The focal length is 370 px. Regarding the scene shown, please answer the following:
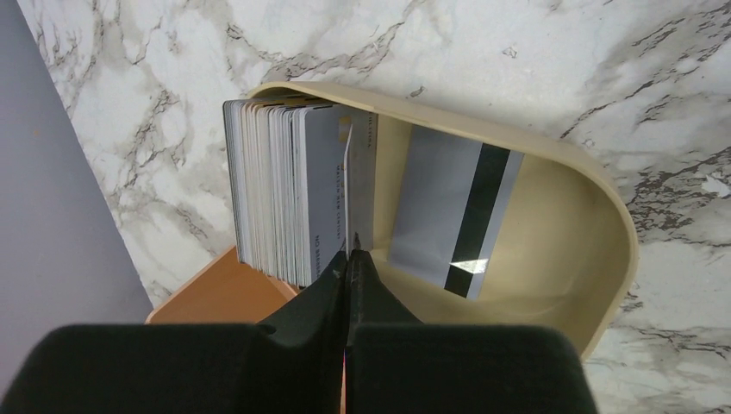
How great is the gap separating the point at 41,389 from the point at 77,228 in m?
0.457

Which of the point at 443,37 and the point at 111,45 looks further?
the point at 111,45

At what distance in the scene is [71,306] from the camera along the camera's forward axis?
37.7cm

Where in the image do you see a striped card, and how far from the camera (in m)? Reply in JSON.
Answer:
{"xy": [448, 216], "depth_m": 0.194}

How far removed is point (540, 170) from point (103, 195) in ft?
1.336

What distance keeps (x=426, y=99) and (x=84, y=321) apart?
416 mm

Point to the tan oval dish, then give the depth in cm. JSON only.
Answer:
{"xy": [603, 259], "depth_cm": 15.8}

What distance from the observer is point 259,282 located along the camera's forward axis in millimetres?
271

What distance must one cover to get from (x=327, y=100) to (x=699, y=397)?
21.1 centimetres

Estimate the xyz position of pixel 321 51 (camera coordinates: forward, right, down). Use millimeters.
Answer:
(206, -27, -89)

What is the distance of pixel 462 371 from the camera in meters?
0.031

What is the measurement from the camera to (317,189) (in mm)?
159

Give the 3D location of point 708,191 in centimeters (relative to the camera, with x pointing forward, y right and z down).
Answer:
(14.2, 13.0, -0.8)

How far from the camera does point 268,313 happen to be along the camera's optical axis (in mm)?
268

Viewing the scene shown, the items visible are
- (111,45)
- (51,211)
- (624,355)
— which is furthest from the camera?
(51,211)

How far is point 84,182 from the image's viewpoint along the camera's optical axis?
1.310 ft

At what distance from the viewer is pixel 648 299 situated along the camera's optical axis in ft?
0.533

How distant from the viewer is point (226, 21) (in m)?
0.232
